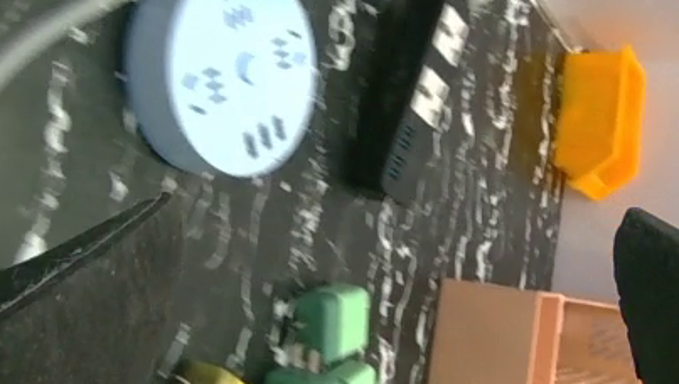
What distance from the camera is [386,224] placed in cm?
55.3

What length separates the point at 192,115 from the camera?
340 millimetres

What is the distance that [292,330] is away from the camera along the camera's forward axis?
465 mm

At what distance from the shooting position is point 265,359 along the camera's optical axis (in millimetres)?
447

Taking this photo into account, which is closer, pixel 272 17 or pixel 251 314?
pixel 272 17

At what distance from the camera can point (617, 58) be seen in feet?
2.799

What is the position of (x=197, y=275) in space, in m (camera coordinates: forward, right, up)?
(0.393, -0.072, -0.043)

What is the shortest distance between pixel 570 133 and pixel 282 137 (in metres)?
0.573

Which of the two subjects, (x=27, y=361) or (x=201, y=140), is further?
(x=201, y=140)

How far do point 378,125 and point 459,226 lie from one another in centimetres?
20.1

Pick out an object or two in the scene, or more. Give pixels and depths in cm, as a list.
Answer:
- orange bin (593, 123): 85.5 cm
- round pale-blue power strip (216, 71): 34.9 cm

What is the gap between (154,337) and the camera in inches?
5.48

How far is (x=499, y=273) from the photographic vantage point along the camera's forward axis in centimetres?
75.7

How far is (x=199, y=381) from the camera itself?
383mm

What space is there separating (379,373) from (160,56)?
32.8 cm

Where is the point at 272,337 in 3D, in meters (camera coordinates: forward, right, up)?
(0.451, -0.039, -0.086)

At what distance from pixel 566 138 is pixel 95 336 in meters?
0.827

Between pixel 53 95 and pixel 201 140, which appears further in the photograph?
pixel 201 140
